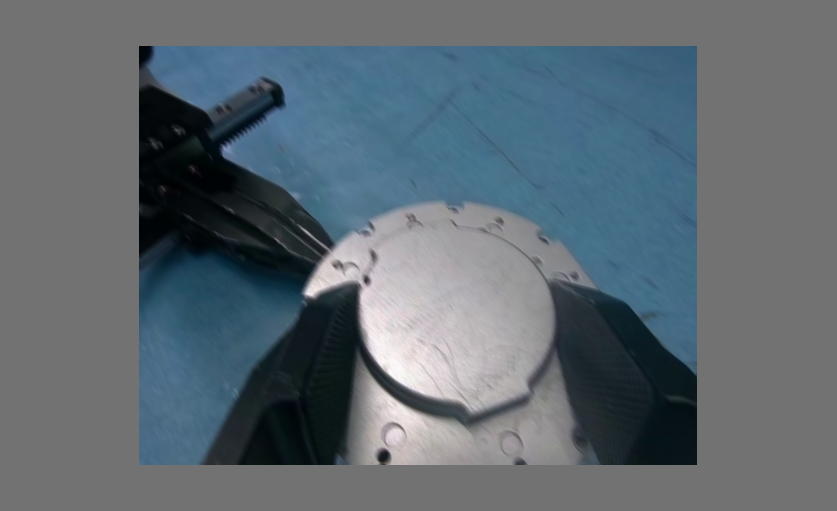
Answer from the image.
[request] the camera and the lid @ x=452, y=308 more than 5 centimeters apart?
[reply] Yes
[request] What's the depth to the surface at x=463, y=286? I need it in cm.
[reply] Roughly 10.0 centimeters
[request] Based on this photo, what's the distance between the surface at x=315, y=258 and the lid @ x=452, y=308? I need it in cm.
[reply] Roughly 6.7 centimeters
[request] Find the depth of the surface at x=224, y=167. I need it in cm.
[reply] Roughly 15.3 centimeters
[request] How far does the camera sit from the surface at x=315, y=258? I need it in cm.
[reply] Roughly 13.8 centimeters
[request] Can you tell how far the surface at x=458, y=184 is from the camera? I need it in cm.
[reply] Roughly 19.0 centimeters
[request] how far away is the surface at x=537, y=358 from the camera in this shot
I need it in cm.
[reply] Roughly 8.6 centimeters
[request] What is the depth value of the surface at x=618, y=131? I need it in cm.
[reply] Roughly 21.1 centimeters
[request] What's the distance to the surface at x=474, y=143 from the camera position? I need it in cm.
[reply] Roughly 21.0 centimeters
